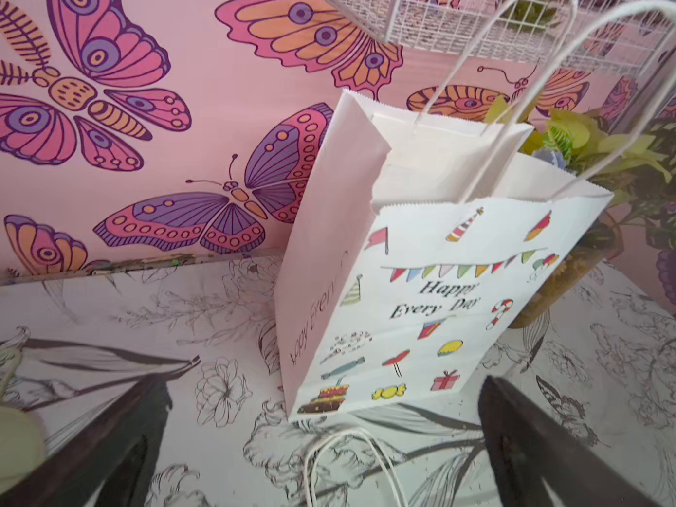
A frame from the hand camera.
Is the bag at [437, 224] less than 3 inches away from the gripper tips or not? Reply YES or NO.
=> NO
